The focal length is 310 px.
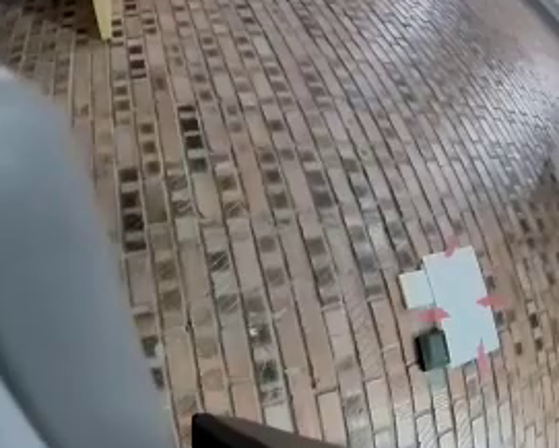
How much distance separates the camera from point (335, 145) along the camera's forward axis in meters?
0.915

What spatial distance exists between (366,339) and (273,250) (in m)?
0.295

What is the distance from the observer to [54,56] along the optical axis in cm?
80.1

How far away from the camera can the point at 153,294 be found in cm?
60.1

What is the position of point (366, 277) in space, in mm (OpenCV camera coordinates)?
(211, 125, 767)

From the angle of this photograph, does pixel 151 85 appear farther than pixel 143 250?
Yes

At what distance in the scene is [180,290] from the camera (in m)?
0.623

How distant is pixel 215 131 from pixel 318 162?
28.7 cm

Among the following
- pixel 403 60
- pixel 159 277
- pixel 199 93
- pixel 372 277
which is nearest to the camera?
pixel 159 277

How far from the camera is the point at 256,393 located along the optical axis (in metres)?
0.584

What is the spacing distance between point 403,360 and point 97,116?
99.9cm

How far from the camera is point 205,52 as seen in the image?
3.120 feet

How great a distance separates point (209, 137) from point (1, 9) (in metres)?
1.161

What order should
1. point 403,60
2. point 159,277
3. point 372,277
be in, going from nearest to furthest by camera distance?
point 159,277 < point 372,277 < point 403,60

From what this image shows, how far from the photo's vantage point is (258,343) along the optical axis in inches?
24.70

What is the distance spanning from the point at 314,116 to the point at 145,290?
687mm

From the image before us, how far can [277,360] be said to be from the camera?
62.5cm

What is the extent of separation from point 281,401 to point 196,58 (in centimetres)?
98.9

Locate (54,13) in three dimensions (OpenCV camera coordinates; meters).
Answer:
(-0.784, -0.863, 0.896)

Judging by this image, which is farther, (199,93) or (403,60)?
(403,60)

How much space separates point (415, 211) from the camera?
35.49 inches

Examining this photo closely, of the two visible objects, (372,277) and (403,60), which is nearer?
(372,277)

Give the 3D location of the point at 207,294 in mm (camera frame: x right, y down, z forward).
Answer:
(-149, 149, 637)
